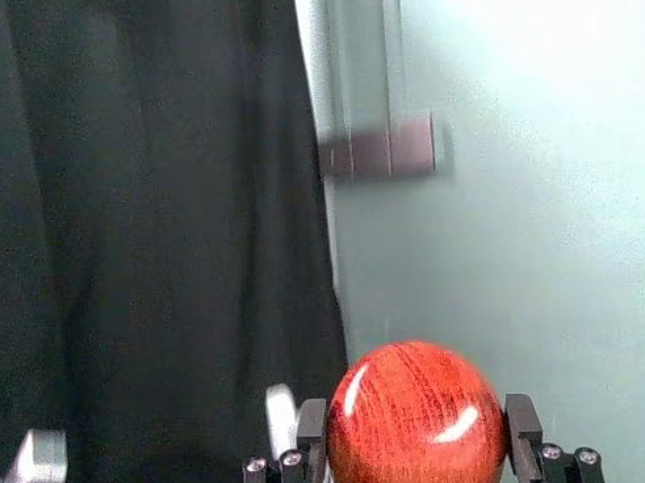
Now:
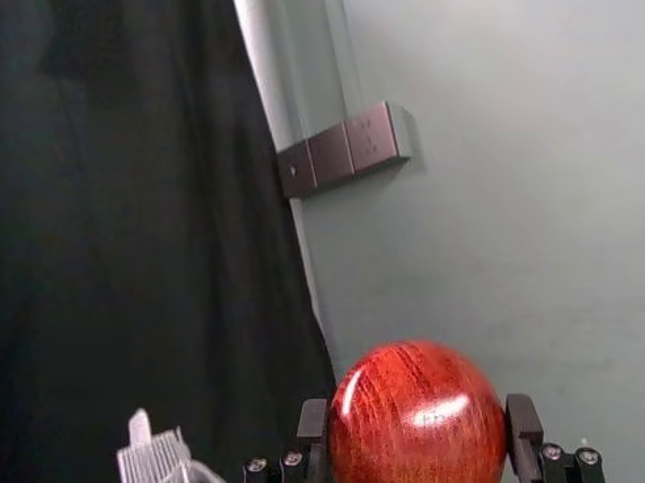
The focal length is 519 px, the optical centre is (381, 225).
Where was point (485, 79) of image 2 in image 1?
[521, 115]
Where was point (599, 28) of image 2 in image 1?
[627, 95]
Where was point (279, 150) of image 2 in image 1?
[320, 137]
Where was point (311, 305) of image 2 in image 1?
[333, 278]
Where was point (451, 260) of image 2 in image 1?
[466, 262]
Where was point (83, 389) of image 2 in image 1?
[139, 334]
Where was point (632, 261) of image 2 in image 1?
[619, 291]
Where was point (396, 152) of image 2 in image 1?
[433, 164]
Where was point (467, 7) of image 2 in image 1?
[515, 48]
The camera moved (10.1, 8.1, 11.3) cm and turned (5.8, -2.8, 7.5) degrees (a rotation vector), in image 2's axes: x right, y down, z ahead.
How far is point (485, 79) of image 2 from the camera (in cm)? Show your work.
In image 1: (521, 115)
Lens distortion: small
Without the rotation = (521, 115) rotated by (-5.8, 2.8, -7.5) degrees = (534, 149)
Disparity in y = 149 − 79 = 70 px
Pixels from centre = 149 − 225 = -76 px
Depth = (focal length × move down − pixels from centre × move ahead) / disparity = (519 × 8.1 − (-76) × 11.3) / 70 = (4203.9 − (-858.8)) / 70 = 5062.7 / 70 = 72.3 cm
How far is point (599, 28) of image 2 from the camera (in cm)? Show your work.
In image 1: (627, 95)
Lens distortion: small
Without the rotation = (627, 95) rotated by (-5.8, 2.8, -7.5) degrees = (637, 115)
Disparity in y = 115 − 28 = 87 px
Pixels from centre = 115 − 225 = -110 px
Depth = (focal length × move down − pixels from centre × move ahead) / disparity = (519 × 8.1 − (-110) × 11.3) / 87 = (4203.9 − (-1243)) / 87 = 5446.9 / 87 = 62.6 cm
